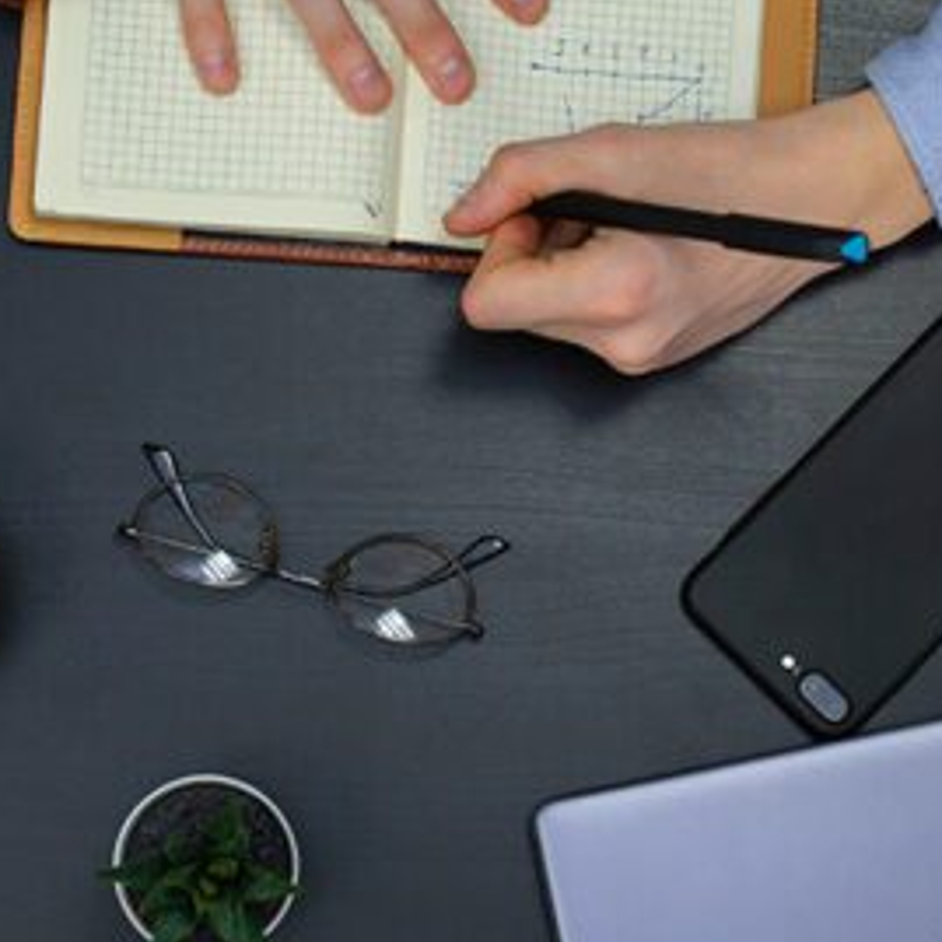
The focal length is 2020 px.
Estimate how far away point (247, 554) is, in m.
0.92
